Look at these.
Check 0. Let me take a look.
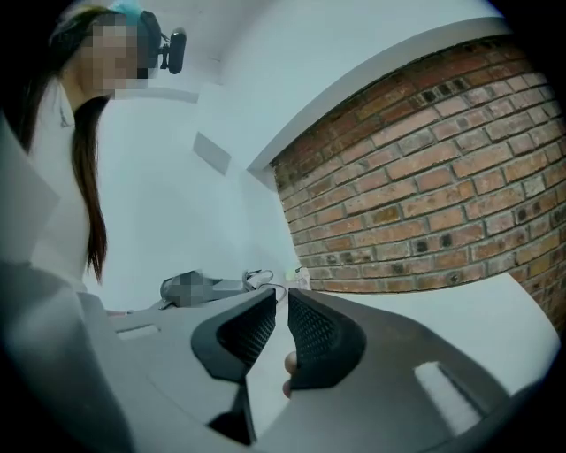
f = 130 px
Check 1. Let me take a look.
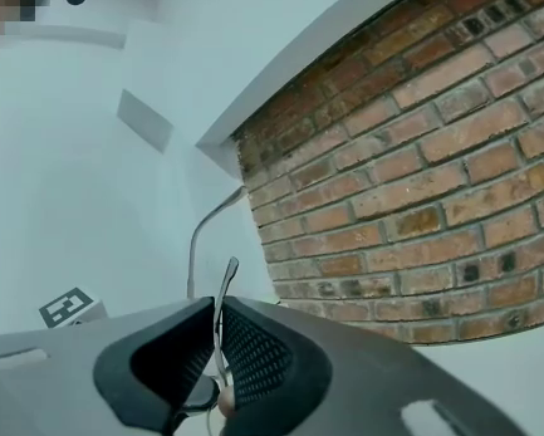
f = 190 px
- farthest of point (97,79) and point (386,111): point (97,79)
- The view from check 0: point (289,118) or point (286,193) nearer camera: point (289,118)
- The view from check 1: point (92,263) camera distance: 14.1 inches
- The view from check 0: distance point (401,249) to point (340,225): 8.7 inches
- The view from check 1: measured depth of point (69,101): 14.2 inches
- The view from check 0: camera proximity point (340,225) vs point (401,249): point (401,249)
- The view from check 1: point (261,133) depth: 22.6 inches
